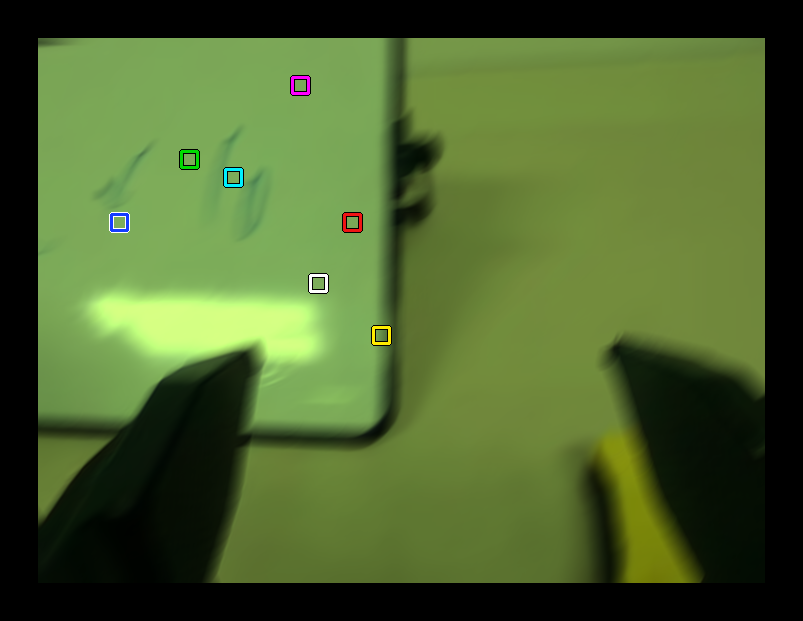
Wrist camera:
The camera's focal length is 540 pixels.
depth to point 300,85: 26.3 centimeters
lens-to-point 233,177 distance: 25.7 centimeters
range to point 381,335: 23.8 centimeters
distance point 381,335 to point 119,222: 14.1 centimeters
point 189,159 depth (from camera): 26.1 centimeters
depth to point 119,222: 25.8 centimeters
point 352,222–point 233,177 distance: 6.4 centimeters
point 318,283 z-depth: 24.4 centimeters
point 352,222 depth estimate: 24.8 centimeters
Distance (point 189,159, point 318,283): 9.2 centimeters
